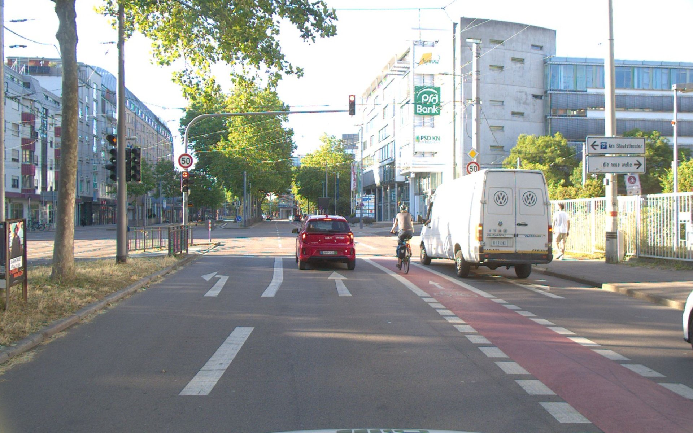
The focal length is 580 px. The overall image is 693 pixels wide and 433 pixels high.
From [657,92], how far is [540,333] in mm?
83378

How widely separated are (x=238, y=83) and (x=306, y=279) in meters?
4.75

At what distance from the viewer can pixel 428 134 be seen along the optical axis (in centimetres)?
7812

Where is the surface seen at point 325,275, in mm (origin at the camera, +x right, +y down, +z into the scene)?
(-692, 1519, 14752)

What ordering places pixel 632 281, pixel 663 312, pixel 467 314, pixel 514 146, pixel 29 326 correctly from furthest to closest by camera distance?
pixel 514 146
pixel 632 281
pixel 663 312
pixel 467 314
pixel 29 326

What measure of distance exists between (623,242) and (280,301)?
13042mm

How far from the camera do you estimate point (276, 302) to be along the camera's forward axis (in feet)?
34.0

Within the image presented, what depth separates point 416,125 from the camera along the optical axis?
7837 centimetres

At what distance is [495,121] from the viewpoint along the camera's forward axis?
75086 millimetres

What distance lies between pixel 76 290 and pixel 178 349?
4374 millimetres

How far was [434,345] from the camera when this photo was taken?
6907 millimetres

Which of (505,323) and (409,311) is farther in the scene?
(409,311)

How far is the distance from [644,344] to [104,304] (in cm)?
790

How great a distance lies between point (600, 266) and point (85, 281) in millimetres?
13497

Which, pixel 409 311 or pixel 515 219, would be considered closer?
pixel 409 311

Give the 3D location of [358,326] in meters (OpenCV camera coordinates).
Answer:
(0.09, 1.50, 8.07)

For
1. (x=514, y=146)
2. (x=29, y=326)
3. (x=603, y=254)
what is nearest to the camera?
(x=29, y=326)

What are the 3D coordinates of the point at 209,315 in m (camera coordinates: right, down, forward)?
(-2.15, 1.47, 8.75)

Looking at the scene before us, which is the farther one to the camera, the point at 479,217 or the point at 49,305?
the point at 479,217

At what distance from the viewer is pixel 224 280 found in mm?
13555

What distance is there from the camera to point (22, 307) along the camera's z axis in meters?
8.25

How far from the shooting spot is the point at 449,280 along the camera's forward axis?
1410 centimetres

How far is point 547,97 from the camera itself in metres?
78.1
